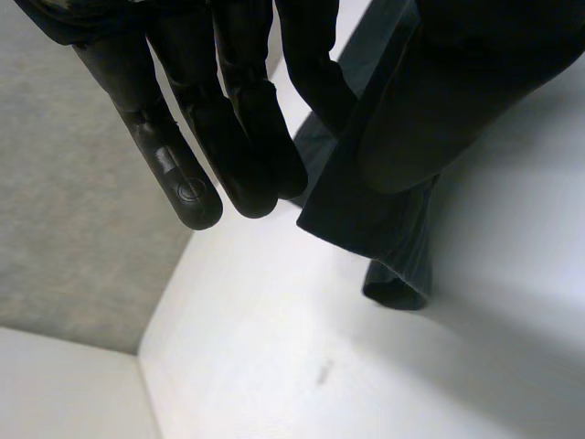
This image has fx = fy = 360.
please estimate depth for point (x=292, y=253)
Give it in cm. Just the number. 50.1
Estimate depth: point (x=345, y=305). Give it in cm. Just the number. 38.3
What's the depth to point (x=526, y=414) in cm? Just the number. 22.4
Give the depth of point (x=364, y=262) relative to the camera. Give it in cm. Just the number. 39.0
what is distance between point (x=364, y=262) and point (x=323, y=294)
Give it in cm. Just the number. 6.4
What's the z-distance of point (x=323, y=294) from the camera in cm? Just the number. 41.6
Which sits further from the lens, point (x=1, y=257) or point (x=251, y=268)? point (x=1, y=257)
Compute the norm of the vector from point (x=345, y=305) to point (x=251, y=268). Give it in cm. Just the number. 22.5
